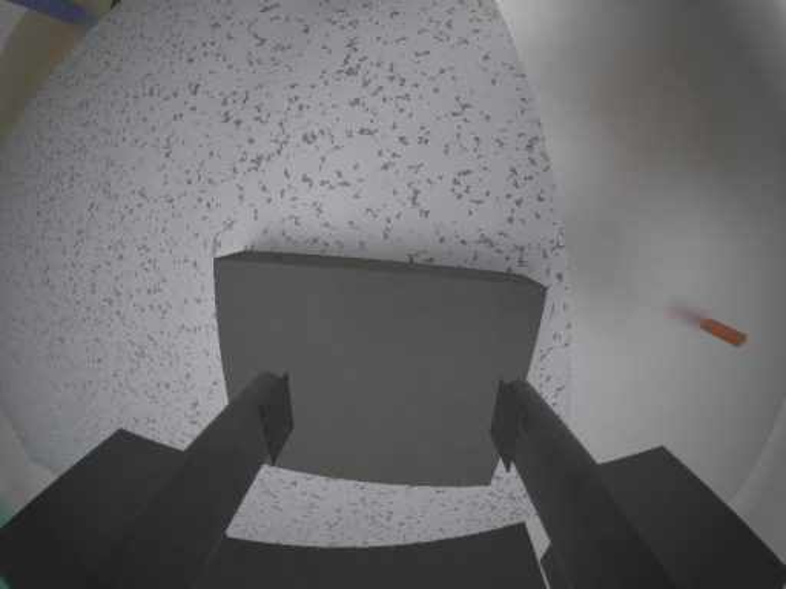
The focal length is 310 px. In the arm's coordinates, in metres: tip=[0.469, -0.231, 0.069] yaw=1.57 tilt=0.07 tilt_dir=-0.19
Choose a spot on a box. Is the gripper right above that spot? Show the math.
Box: at (379, 359)
Where the gripper would land: (396, 335)
Error right in the image ≈ -0.009 m
Error up in the image ≈ -0.016 m
Image right, in the arm's axes = (cos(yaw), sin(yaw)) = (cos(1.57), sin(1.57)) = (0.001, 1.000)
Image up, in the arm's axes = (-sin(yaw), cos(yaw)) = (-1.000, 0.001)
Move = error right * image right + error up * image up = -0.009 * (0.001, 1.000) + (-0.016) * (-1.000, 0.001) = (0.016, -0.009) m
New position = tip + move = (0.469, -0.231) + (0.016, -0.009) = (0.485, -0.240) m
Distance to move = sqrt(0.016^2 + (-0.009)^2) = 0.018 m
Lined up (within 0.02 m)? 0.018 < 0.02, so yes
